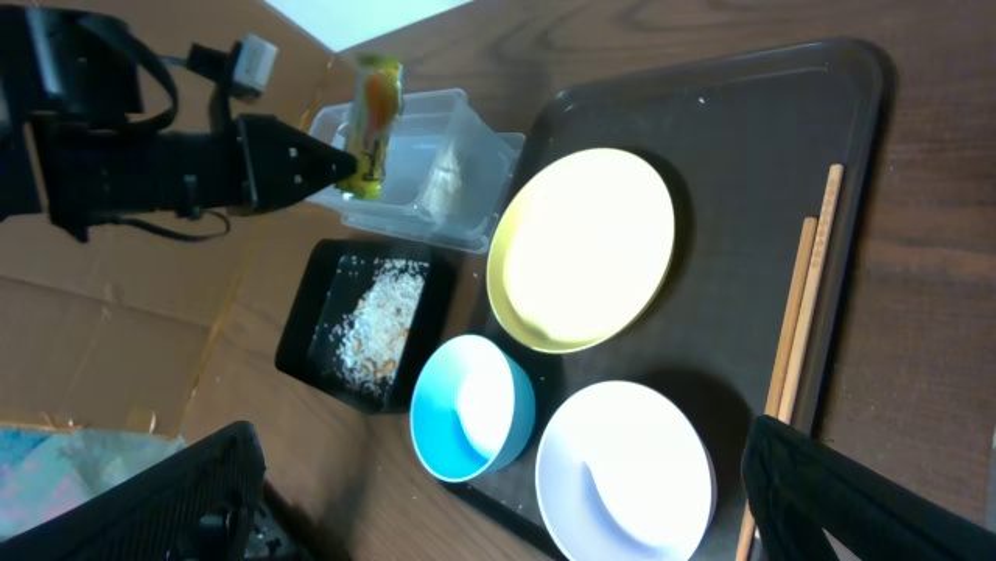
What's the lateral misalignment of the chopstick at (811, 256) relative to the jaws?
200 millimetres right to line up with the chopstick at (811, 256).
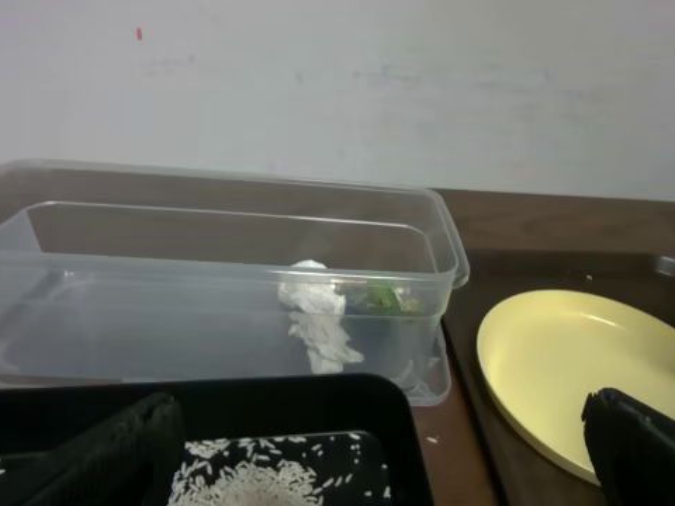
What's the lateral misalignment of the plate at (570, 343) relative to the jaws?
151 millimetres right to line up with the plate at (570, 343).
